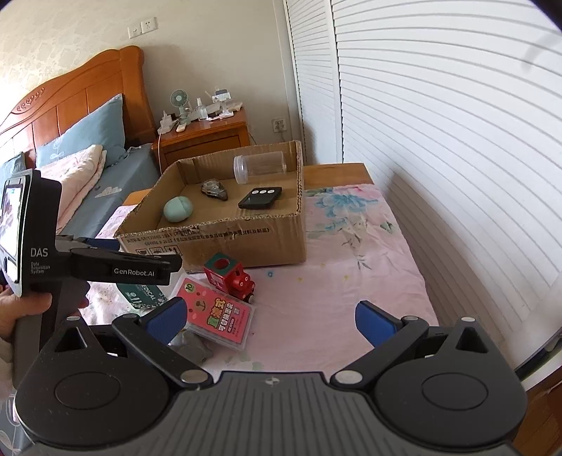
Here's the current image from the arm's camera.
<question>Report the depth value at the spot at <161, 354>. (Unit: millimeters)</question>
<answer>Depth: 64 mm.</answer>
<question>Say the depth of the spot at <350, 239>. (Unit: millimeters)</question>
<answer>I'd estimate 341 mm.</answer>
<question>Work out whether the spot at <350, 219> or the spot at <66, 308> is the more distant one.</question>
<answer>The spot at <350, 219> is farther.</answer>
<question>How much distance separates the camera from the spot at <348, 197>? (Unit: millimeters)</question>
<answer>The depth is 415 mm.</answer>
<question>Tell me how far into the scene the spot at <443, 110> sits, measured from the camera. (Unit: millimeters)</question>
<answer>Roughly 309 mm.</answer>
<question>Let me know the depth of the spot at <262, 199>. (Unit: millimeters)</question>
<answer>Somewhere near 399 mm.</answer>
